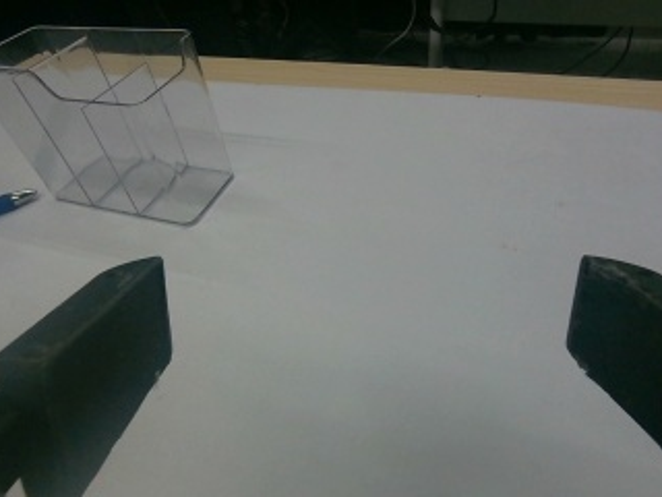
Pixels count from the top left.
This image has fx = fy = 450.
The spot at pixel x=613, y=206 is how far from the spot at pixel x=114, y=67?
(A) 22 centimetres
(B) 32 centimetres
(C) 45 centimetres
(D) 16 centimetres
B
Is it the spot at pixel x=512, y=324 or the spot at pixel x=114, y=67 that's farther from the camera?
(A) the spot at pixel x=512, y=324
(B) the spot at pixel x=114, y=67
B
How far is it from the spot at pixel x=303, y=48 over to the spot at pixel x=423, y=108?
(A) 167 centimetres
(B) 333 centimetres
A
Please determine how far apart the spot at pixel x=427, y=382 and the spot at pixel x=512, y=324 are.
(A) 8 centimetres
(B) 5 centimetres
B
Please report the distance between the lens and the spot at pixel x=427, y=382.
(A) 20 centimetres
(B) 43 centimetres
A
In this picture, how far from the camera is the spot at pixel x=423, y=108?
(A) 36 centimetres
(B) 83 centimetres
(C) 125 centimetres
(D) 54 centimetres
A
